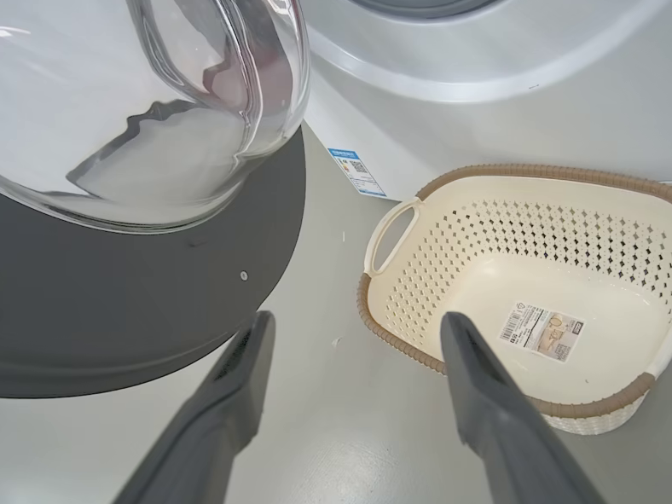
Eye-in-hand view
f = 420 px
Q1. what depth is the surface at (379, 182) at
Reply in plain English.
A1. Maybe 68.2 cm.

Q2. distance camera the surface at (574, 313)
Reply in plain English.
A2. I'd estimate 47.0 cm.

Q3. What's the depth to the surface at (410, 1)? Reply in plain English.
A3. The camera is 40.1 cm from the surface at (410, 1).

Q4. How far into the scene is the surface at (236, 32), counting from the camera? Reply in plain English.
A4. Close to 26.1 cm.

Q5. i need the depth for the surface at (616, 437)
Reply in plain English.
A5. Roughly 38.3 cm from the viewpoint.

